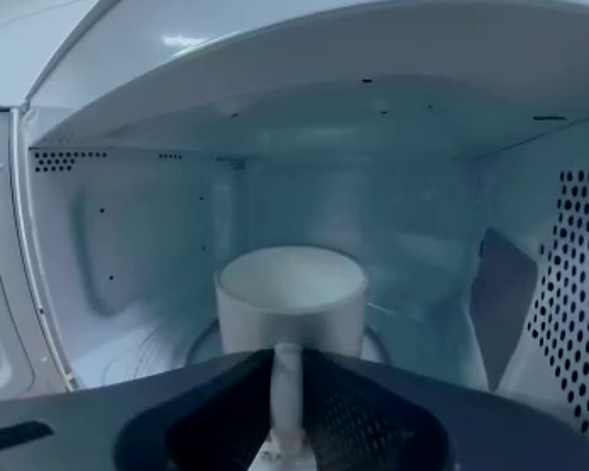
The depth of the spot at (227, 246) minus the depth of the spot at (148, 156) comes out to 0.129 metres.
From where the picture was taken, the spot at (168, 299) is about 0.261 metres away.
Along the camera's viewing axis, the spot at (63, 280) is 0.158 metres out.
Judging by eye, the spot at (166, 365) is 0.185 metres from the camera.
The spot at (266, 343) sits 0.112 metres from the camera.
Measured in 3D, the distance from the spot at (75, 168) to the spot at (63, 280) is 0.088 metres.
The camera is separated from the spot at (75, 168) by 0.156 metres.
